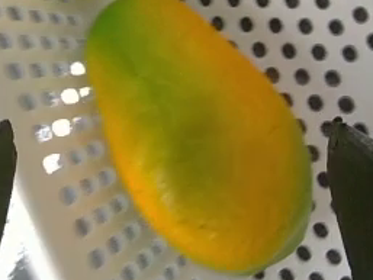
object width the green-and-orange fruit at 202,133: 6 cm
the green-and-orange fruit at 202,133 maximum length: 11 cm
